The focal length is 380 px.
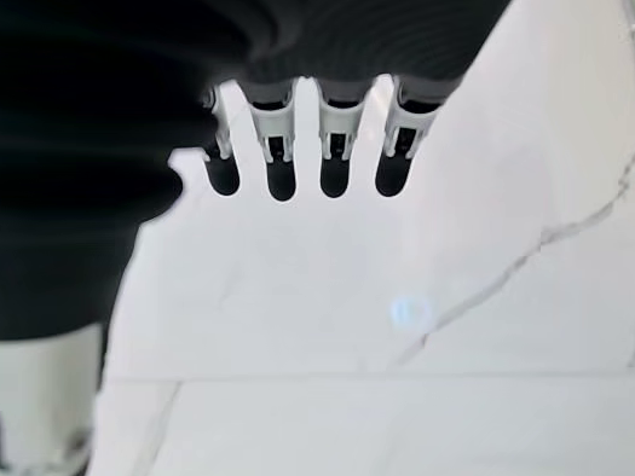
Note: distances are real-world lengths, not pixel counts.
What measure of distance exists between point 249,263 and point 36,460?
1.630 ft

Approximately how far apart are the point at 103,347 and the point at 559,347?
1.630ft

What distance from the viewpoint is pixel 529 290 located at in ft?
1.505

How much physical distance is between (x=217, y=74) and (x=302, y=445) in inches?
21.59

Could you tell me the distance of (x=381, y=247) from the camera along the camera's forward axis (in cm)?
51.0

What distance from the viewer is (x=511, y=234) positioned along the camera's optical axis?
0.469 metres

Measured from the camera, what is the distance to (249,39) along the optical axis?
64mm

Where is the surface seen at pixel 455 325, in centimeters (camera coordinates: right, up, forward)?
(16.8, -10.8, 47.7)

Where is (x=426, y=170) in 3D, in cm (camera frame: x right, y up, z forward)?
(13.8, 8.5, 50.3)

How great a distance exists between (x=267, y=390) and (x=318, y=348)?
0.328 ft

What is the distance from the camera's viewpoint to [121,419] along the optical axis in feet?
1.964

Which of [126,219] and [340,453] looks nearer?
[126,219]

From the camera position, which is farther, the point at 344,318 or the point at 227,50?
the point at 344,318

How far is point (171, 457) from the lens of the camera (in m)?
0.567

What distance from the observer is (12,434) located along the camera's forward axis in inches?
2.46

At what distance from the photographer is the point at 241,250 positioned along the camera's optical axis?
565 millimetres

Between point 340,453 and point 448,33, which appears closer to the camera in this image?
point 448,33

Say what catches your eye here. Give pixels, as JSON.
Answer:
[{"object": "pale marbled wall", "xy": [429, 311]}]
